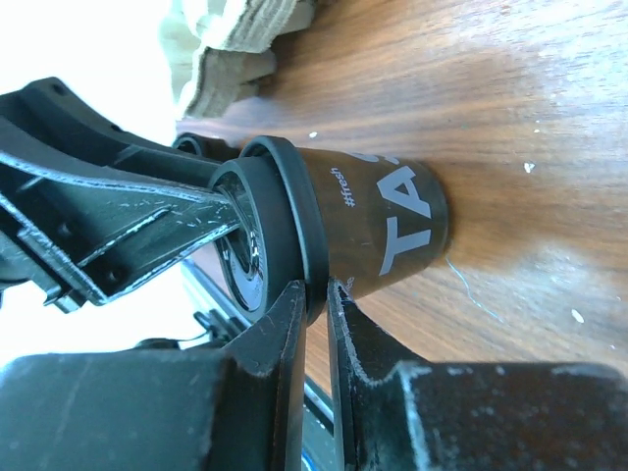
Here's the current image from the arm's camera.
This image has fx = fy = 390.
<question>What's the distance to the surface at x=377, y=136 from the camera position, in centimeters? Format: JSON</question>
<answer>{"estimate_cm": 23.8}</answer>
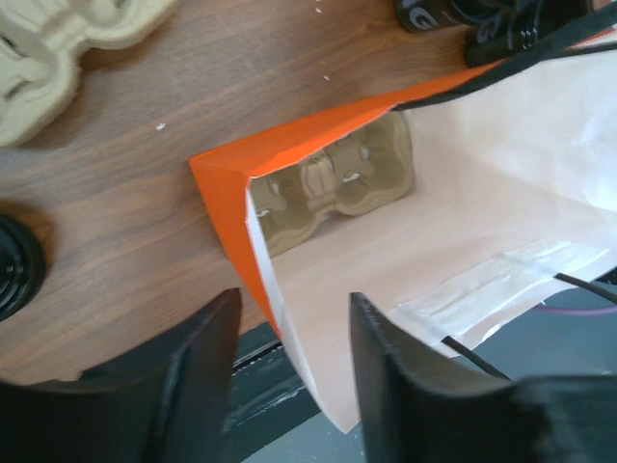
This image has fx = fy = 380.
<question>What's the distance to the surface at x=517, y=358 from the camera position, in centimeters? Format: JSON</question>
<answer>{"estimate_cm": 60.5}</answer>
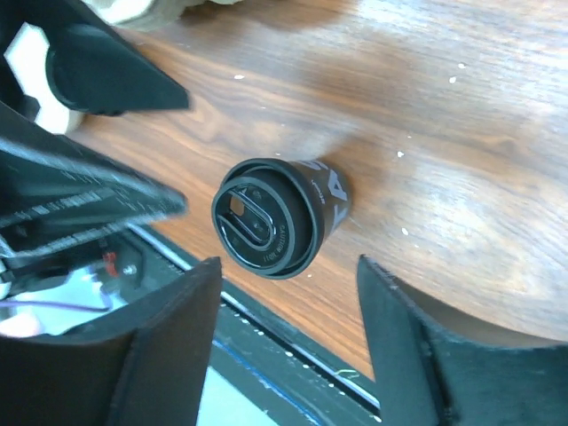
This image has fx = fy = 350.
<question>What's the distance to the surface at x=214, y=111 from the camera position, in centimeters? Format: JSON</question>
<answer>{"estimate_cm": 36.7}</answer>
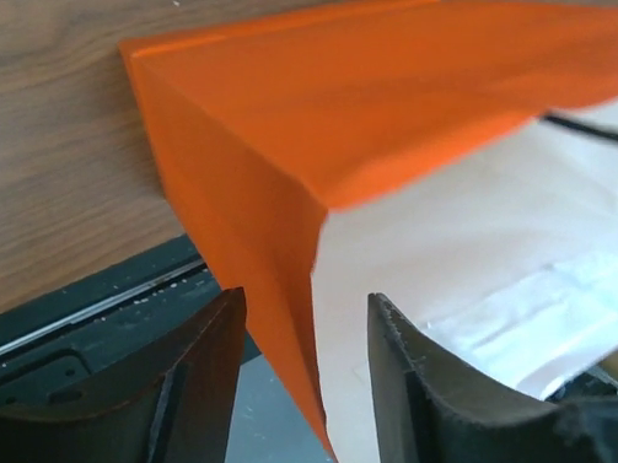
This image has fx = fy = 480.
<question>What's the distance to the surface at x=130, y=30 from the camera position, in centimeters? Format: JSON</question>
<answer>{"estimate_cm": 29.7}</answer>
